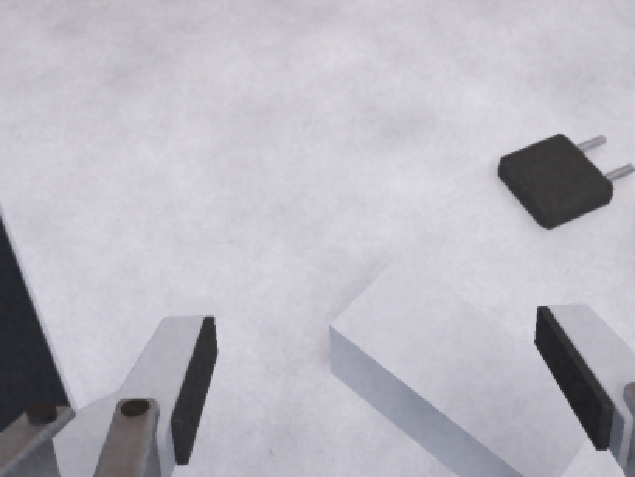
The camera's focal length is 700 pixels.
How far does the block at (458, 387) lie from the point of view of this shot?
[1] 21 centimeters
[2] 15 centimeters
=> 1
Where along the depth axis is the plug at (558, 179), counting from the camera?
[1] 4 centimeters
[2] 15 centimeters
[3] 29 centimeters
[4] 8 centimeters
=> 3
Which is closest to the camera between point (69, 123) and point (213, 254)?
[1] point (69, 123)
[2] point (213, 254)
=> 2
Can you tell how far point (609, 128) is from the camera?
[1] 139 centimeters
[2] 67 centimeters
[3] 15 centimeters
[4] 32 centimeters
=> 4
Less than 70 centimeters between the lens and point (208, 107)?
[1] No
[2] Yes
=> 2
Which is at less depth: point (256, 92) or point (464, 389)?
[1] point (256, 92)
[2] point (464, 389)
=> 2
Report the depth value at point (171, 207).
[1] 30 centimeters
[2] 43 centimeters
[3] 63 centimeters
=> 1
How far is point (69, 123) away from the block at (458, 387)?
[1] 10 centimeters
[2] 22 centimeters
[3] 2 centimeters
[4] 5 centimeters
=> 2
